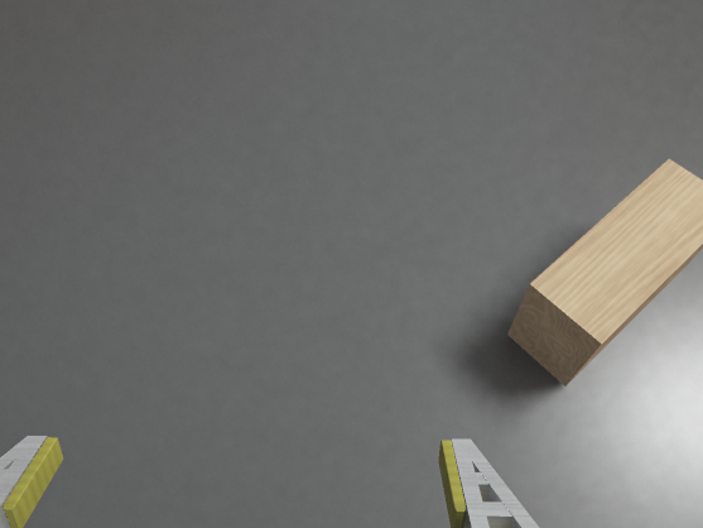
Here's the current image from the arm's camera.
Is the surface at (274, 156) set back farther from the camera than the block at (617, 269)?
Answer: Yes
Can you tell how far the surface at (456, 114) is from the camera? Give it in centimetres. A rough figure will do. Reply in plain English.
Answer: Around 34 cm.
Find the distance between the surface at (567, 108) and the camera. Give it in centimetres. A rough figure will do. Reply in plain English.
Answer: Roughly 33 cm from the viewpoint.
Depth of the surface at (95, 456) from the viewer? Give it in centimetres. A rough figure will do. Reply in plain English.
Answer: Somewhere near 25 cm.
